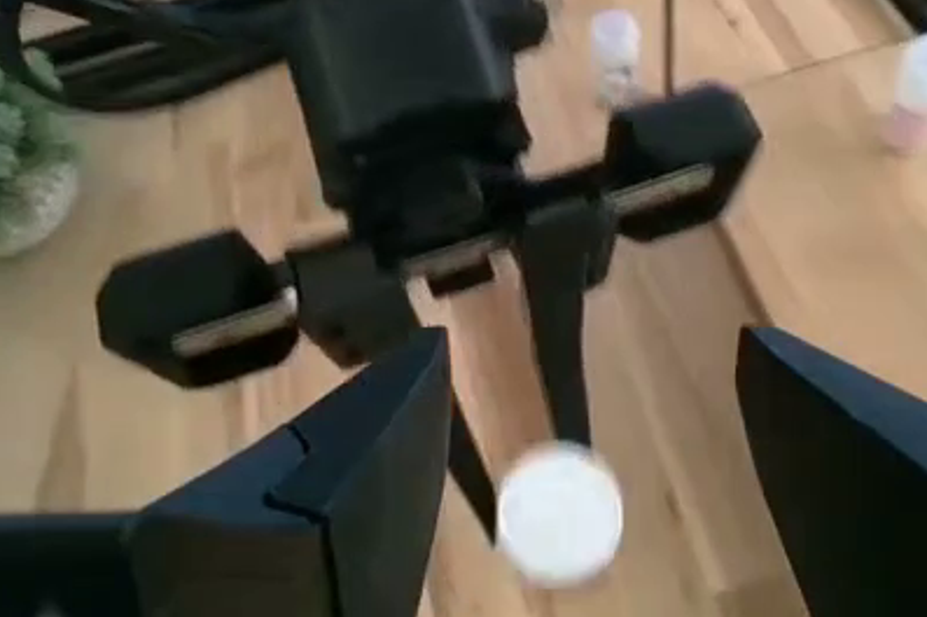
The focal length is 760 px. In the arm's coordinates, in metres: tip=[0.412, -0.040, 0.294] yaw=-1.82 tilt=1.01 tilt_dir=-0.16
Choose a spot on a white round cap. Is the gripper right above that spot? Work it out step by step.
White round cap: at (559, 529)
Going straight down, the gripper lands: below the picture
Gap right in the picture: about -0.013 m
Gap up in the picture: about -0.010 m (as if seen from straight overhead; perspective puts the point's pixel above the landing spot)
Picture right, in the arm's axes = (cos(yaw), sin(yaw)) = (cos(-1.82), sin(-1.82)) = (-0.247, -0.969)
Picture up, in the arm's axes = (-sin(yaw), cos(yaw)) = (0.969, -0.247)
Move = gap right * picture right + gap up * picture up = -0.013 * (-0.247, -0.969) + (-0.010) * (0.969, -0.247) = (-0.006, 0.015) m
New position = tip + move = (0.412, -0.040) + (-0.006, 0.015) = (0.406, -0.025) m
Length of the move = sqrt((-0.006)^2 + 0.015^2) = 0.016 m
Lined up (within 0.02 m)? 0.016 < 0.02, so yes
